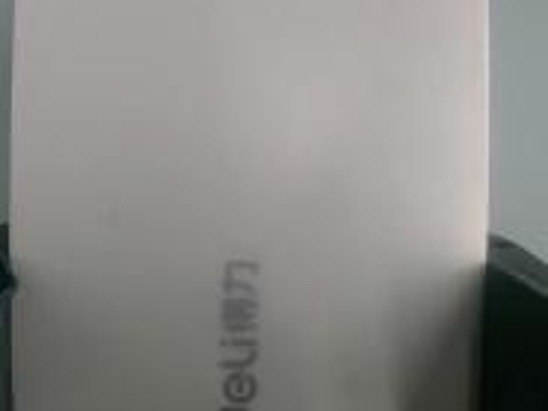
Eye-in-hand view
Query: Check: the eraser at (250, 235) nearer than 6 centimetres to camera?
Result: no
Query: How far from the camera would you say point (39, 311) is, in cm?
Result: 8.2 centimetres
Query: How far away from the viewer does point (404, 344) sit, in cm?
Result: 8.6 centimetres
Query: What's the depth of point (490, 308) in this frame, in cm?
Result: 8.8 centimetres
Query: Estimate the distance that separates point (490, 308) and the eraser at (250, 235). [cm]
Result: 3.3 centimetres
